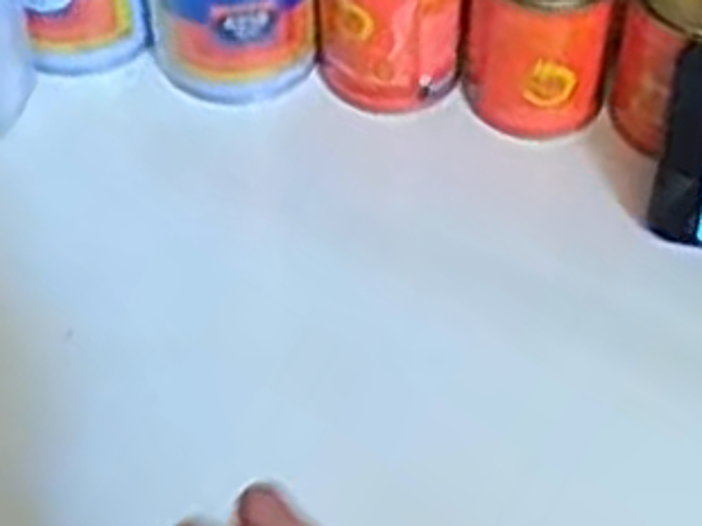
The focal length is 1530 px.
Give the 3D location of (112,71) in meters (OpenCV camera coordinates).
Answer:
(-0.095, -0.077, 0.626)

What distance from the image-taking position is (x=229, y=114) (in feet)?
2.111

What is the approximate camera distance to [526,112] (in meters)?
0.589

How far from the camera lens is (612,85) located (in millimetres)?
590

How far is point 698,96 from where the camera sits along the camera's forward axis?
0.538 m

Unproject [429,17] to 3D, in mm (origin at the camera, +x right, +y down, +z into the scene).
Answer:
(29, -91, 568)

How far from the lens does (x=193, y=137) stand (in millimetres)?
635

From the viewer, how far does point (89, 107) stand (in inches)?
24.45

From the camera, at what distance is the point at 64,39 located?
60.7 cm

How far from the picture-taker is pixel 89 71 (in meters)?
0.621

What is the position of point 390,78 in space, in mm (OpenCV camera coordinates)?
(15, -71, 589)

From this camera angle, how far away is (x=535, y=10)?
567mm
